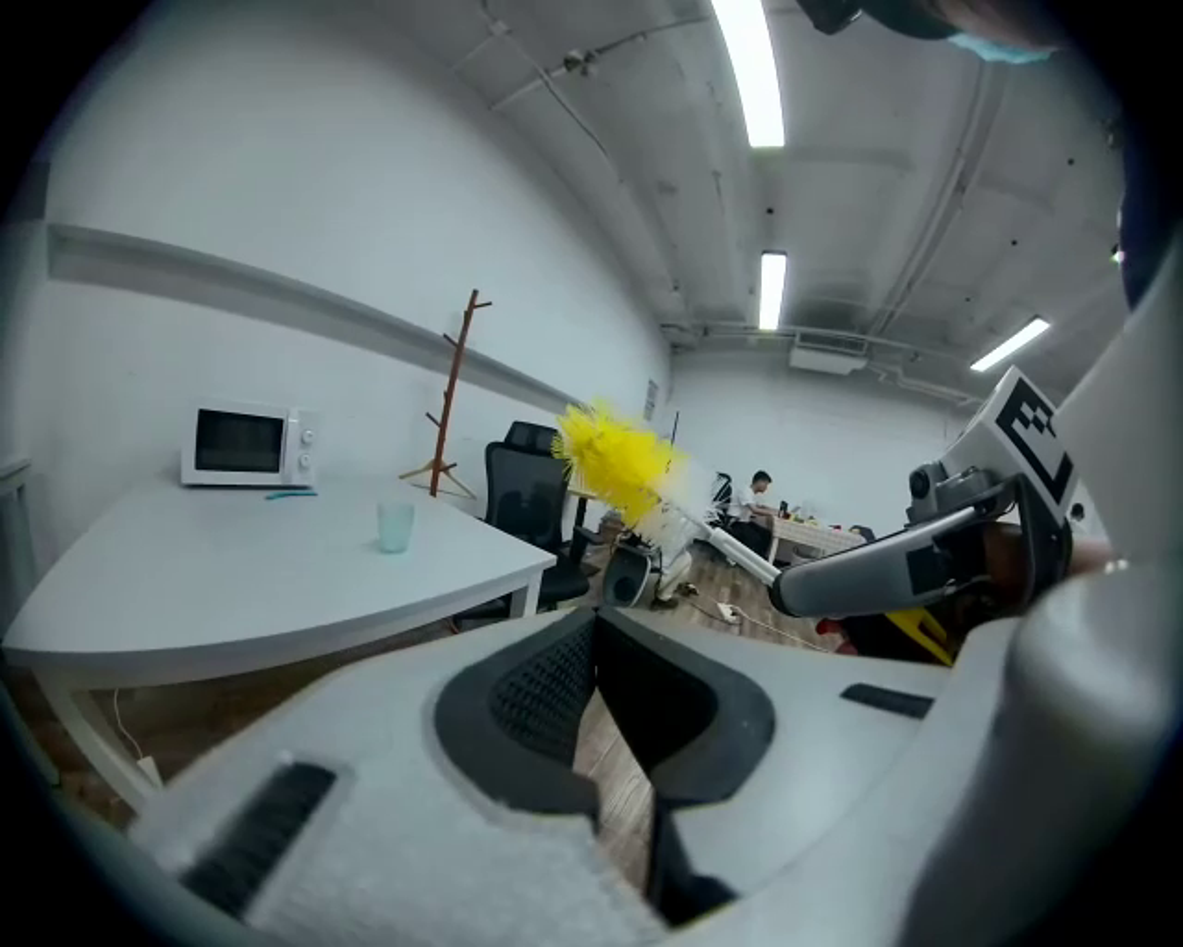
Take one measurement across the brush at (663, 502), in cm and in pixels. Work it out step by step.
Real size ≈ 5.1 cm
Endpoints: (639, 533), (695, 464)
Size in the image = √((695 - 639)² + (533 - 464)²) = 89 px
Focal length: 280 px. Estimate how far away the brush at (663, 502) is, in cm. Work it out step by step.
Depth = focal length · real size / size in the image = 280 · 5.1 / 89 = 16.0 cm
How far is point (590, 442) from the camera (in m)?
0.175
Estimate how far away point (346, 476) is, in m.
0.950
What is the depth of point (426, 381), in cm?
132.2
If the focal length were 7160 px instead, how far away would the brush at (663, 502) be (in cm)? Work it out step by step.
Depth = focal length · real size / size in the image = 7160 · 5.1 / 89 = 410.3 cm
